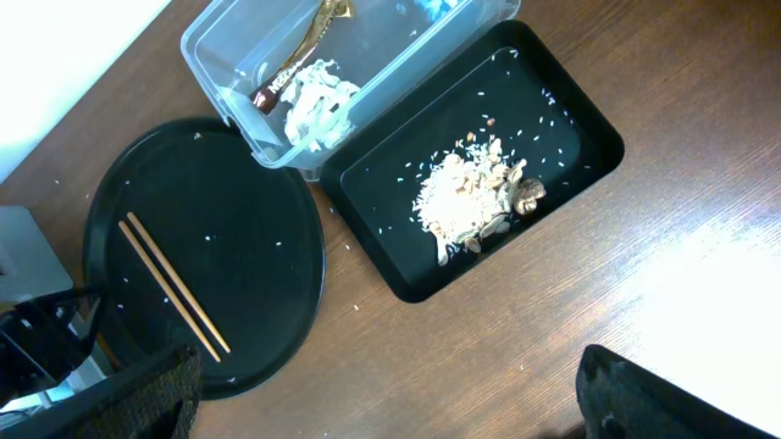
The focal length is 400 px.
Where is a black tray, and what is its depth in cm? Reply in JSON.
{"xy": [494, 83], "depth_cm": 43.5}
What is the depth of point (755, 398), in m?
0.375
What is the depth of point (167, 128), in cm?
51.7
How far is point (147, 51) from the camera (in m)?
0.555
